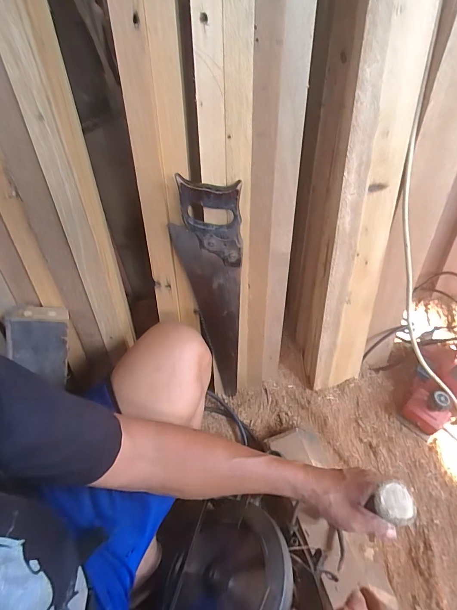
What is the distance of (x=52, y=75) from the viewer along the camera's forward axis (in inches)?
14.20

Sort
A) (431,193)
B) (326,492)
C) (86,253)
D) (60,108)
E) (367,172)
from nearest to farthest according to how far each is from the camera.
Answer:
1. (60,108)
2. (326,492)
3. (86,253)
4. (367,172)
5. (431,193)

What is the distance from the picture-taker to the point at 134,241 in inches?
31.46

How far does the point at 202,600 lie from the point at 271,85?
2.267 ft

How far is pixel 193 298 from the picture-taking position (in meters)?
0.61

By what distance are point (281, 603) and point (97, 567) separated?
0.759 feet

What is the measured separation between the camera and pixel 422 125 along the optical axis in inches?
21.71

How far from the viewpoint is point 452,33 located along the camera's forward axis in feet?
1.65

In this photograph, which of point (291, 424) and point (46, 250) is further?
point (291, 424)

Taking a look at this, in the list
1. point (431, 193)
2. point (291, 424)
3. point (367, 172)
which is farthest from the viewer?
point (291, 424)

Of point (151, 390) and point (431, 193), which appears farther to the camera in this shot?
point (431, 193)

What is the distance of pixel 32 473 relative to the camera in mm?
304

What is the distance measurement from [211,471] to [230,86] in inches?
19.32

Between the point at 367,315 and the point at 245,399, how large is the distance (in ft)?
1.07

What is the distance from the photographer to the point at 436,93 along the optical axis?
1.748 feet

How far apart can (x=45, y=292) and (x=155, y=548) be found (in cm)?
44.0

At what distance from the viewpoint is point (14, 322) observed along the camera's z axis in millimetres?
481

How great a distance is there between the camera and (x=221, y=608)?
45.2 centimetres

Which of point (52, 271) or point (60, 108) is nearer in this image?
point (60, 108)

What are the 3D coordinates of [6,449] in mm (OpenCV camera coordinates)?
(-180, 117, 270)

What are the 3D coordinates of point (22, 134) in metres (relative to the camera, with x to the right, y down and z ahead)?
(-0.226, -0.187, 0.366)

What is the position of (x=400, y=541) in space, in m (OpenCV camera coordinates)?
(0.324, 0.445, 0.628)

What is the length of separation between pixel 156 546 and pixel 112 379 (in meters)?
0.29
